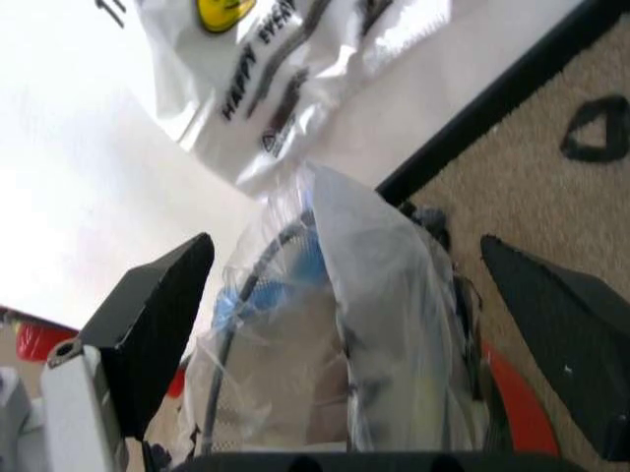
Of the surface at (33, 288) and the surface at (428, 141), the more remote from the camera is the surface at (33, 288).
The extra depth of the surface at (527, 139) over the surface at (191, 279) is 12.3 inches.
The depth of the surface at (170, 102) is 14.3 inches.
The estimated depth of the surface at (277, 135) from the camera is 16.6 inches.
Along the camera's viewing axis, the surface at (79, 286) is 26.4 inches out.
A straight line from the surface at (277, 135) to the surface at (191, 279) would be 13.3 inches long.
